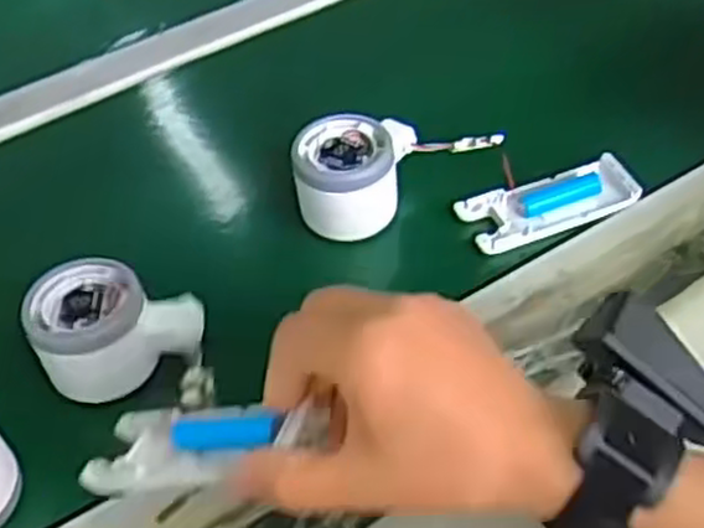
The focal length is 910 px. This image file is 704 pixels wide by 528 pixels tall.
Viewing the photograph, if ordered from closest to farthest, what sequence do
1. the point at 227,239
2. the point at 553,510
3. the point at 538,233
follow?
the point at 553,510
the point at 538,233
the point at 227,239

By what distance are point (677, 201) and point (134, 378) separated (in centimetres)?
32.1

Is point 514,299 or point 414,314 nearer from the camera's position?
point 414,314

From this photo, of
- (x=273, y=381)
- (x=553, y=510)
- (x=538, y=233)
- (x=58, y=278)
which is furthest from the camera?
(x=538, y=233)

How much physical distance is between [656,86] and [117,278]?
0.579 m

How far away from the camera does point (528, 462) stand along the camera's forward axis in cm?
31.8

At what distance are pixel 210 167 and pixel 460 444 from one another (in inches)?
15.22

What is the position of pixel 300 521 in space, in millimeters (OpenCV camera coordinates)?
(-24, 119, 425)

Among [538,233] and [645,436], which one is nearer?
[645,436]

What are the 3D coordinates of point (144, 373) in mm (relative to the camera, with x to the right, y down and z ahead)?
(-109, 58, 484)

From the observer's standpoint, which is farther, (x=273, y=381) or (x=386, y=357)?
(x=273, y=381)

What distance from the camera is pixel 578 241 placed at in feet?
1.707

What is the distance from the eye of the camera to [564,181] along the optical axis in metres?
0.545

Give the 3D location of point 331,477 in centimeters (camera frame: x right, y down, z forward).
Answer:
(-0.7, 7.8, 33.4)

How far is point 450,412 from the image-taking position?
31.9 cm

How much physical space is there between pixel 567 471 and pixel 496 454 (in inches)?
0.98

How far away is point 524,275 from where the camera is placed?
50.5 cm

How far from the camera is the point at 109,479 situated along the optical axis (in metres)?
0.398

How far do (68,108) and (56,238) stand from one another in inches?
3.62

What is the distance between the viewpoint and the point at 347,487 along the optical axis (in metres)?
0.332

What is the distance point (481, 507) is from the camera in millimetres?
317

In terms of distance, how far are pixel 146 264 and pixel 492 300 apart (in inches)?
10.79

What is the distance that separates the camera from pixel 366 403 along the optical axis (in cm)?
32.4
